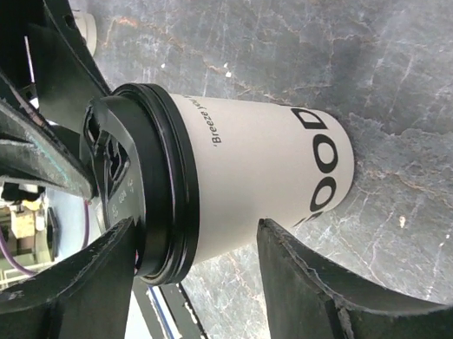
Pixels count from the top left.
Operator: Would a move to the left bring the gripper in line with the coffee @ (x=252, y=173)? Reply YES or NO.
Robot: NO
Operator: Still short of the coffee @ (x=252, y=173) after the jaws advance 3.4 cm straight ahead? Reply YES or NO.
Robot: NO
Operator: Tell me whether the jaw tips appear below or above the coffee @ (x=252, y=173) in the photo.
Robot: below
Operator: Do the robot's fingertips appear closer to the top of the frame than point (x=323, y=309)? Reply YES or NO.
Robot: YES
